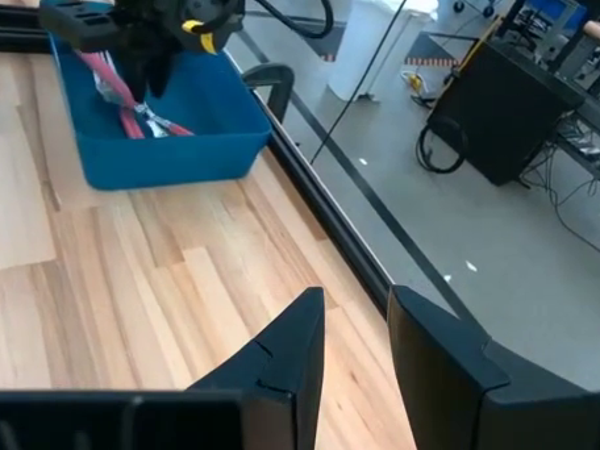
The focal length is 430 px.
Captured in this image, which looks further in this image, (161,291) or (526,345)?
(526,345)

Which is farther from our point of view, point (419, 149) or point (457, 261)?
point (419, 149)

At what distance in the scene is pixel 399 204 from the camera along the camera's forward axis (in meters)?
1.918

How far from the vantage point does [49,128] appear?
0.450 m

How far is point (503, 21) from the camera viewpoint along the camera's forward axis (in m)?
2.337

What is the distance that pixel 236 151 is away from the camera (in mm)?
449

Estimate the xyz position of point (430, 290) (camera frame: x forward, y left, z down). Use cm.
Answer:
(160.7, -50.4, 25.0)

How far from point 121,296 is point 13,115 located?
24.6cm

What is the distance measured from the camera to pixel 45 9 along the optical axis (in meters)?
0.344

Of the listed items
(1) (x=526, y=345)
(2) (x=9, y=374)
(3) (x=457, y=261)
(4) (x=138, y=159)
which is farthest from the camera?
(3) (x=457, y=261)

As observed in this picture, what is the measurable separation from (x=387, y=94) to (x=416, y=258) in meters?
1.368

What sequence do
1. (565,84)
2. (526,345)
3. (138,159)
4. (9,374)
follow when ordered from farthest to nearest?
(565,84), (526,345), (138,159), (9,374)

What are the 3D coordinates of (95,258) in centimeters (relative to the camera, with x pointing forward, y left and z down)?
(36.6, 17.2, 2.8)

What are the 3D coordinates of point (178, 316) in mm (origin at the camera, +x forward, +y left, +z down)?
(352, 99, 75)

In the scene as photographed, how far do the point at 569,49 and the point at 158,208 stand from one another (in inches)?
105.21

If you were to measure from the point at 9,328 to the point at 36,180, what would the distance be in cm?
15.1

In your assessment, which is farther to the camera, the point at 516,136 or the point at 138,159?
the point at 516,136

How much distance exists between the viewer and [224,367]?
0.064 m

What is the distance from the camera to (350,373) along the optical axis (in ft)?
1.193

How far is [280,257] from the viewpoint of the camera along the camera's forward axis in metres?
0.428

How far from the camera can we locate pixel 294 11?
3.151 m

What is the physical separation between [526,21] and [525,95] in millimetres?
800

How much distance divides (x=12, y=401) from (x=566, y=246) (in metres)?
2.505
